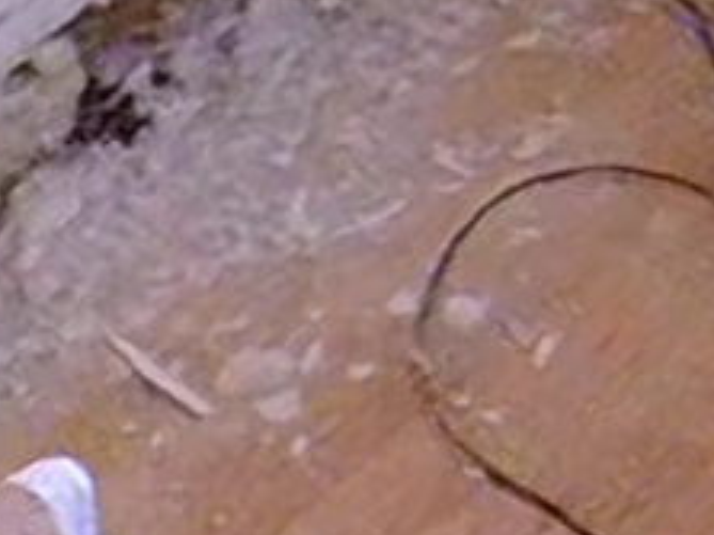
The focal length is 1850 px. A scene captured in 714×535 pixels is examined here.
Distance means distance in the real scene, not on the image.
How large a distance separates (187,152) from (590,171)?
0.138 m

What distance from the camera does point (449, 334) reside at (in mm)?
562

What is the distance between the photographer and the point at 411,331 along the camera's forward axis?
1.857 ft

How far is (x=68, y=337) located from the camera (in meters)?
0.588

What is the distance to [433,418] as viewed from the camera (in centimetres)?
53.8

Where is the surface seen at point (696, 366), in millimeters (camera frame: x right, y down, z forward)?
(101, 29, 542)

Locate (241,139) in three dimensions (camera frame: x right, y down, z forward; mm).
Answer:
(-39, -44, 643)

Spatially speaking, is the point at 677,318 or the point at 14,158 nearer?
the point at 677,318

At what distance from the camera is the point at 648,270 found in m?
0.572

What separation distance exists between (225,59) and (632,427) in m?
0.225

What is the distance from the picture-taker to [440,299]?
1.882 feet

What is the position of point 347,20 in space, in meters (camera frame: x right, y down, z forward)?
(-0.003, -0.089, 0.675)

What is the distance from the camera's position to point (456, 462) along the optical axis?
0.525 m

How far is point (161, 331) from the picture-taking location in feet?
1.920

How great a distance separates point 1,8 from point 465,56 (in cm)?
15.8

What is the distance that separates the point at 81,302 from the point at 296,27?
0.462ft

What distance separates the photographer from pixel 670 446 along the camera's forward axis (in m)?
0.518

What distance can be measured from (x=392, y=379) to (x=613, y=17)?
18.4 centimetres

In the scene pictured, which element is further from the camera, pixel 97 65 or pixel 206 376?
pixel 97 65

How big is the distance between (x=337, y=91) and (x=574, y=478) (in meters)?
0.196
